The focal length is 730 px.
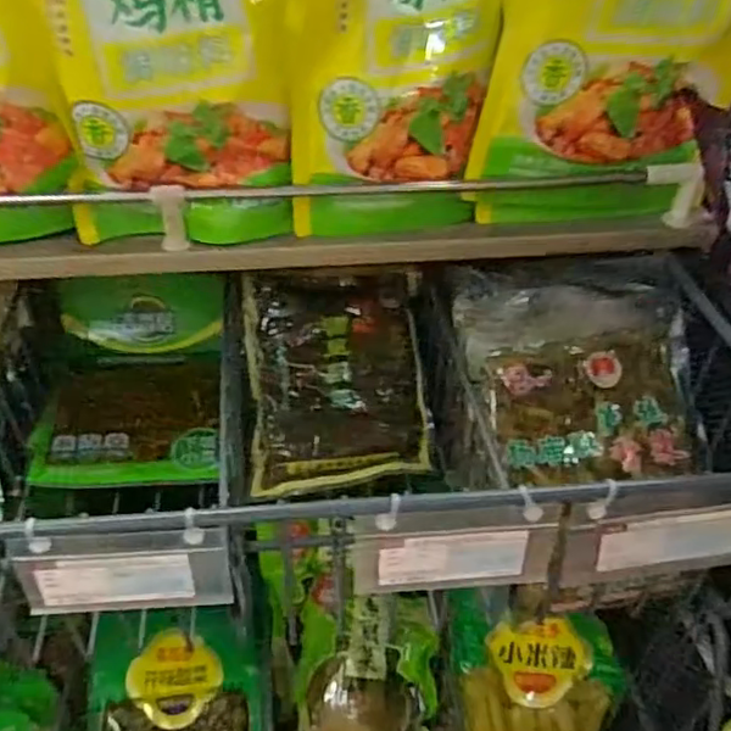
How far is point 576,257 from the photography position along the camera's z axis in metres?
0.510

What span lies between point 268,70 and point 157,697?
52.4cm

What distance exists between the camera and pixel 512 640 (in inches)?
24.87

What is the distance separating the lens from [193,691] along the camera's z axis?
0.631 meters

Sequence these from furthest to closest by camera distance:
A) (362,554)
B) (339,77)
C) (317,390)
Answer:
(317,390) > (339,77) > (362,554)

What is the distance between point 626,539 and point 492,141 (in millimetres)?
246

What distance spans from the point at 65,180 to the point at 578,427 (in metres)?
0.347

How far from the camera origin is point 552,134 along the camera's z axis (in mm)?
445

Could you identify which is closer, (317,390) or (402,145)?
(402,145)

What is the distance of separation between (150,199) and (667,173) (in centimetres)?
32.4

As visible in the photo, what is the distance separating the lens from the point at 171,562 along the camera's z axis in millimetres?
343

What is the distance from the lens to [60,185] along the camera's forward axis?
0.436 meters

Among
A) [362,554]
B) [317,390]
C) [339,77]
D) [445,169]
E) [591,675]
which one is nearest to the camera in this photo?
[362,554]

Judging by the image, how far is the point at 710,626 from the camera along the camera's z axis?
1.557 ft

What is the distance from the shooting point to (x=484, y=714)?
2.054 feet

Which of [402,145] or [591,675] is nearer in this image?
[402,145]

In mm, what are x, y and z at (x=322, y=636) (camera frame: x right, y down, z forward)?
(-42, 260, 690)

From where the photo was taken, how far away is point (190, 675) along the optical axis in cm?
63.3

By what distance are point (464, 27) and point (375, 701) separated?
0.560 m

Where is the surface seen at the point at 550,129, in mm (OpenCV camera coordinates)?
(110, -141, 443)

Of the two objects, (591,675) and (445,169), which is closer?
(445,169)

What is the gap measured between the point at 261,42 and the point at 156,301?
0.268m

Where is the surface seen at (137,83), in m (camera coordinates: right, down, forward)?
(-0.121, -0.149, 0.382)
